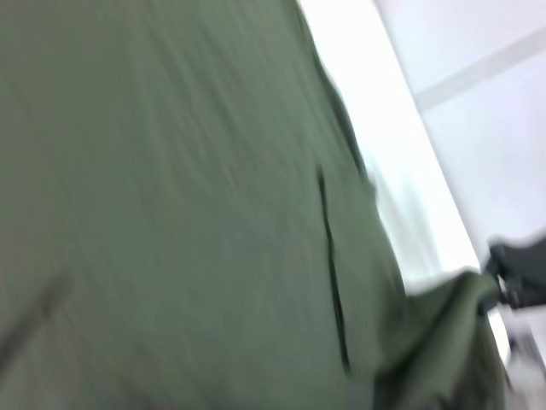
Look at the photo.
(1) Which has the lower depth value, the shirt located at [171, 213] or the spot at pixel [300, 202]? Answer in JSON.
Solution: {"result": "shirt located at [171, 213]"}
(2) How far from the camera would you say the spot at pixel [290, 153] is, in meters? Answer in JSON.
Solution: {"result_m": 0.468}
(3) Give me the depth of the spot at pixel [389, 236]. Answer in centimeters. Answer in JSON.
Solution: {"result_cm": 60.0}
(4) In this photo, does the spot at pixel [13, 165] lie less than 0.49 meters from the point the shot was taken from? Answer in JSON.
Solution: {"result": true}
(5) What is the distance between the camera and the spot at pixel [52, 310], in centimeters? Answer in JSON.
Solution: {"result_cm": 23.5}
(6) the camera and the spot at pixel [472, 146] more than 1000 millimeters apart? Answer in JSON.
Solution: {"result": false}
